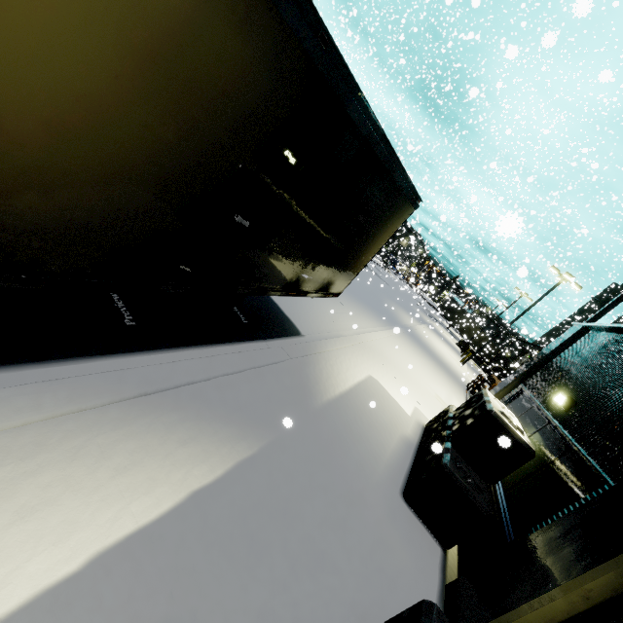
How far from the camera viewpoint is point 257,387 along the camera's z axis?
4.74 m

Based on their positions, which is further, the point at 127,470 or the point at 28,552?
the point at 127,470

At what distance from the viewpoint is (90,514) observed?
225 centimetres

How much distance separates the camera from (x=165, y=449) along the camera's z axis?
301 centimetres

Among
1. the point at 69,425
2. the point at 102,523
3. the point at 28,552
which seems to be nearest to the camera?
the point at 28,552

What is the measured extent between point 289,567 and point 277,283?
361 centimetres

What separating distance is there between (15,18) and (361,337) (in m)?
10.3

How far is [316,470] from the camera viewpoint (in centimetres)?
425

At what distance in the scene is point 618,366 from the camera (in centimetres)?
622

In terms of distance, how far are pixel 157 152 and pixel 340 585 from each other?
170 inches

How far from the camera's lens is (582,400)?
6.16m

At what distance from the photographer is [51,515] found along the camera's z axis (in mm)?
2115

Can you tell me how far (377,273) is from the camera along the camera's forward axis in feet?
142

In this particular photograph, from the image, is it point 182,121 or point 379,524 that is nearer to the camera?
point 182,121

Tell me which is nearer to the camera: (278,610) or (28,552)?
(28,552)

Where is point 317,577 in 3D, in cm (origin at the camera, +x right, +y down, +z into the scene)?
(6, 264, 309)

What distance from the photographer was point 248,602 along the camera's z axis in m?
2.52

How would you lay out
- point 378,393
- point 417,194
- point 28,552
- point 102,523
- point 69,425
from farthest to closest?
1. point 378,393
2. point 417,194
3. point 69,425
4. point 102,523
5. point 28,552

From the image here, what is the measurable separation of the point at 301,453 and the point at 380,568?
5.17 feet

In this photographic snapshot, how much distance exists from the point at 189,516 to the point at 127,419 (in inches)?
42.0

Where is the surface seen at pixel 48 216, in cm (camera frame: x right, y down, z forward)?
(-182, -65, 215)

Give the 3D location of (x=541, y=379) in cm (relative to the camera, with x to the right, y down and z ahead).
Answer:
(654, 192, 885)

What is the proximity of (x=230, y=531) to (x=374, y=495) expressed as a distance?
8.61 feet
